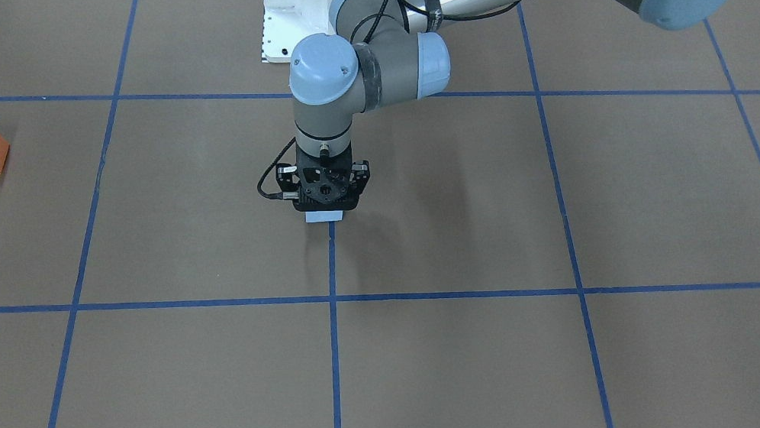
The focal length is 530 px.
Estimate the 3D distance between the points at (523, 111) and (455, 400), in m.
0.56
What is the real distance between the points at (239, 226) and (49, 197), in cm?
32.4
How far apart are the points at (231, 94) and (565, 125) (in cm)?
63.2
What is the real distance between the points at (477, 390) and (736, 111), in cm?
76.4
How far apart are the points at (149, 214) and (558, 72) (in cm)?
81.3
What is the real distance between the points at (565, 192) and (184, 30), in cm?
79.4
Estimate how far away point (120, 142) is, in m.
0.93
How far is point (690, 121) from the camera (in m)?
1.02
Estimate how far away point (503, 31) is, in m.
1.08
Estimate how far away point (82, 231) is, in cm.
85.7
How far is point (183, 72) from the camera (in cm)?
100.5
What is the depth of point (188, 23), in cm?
105.3
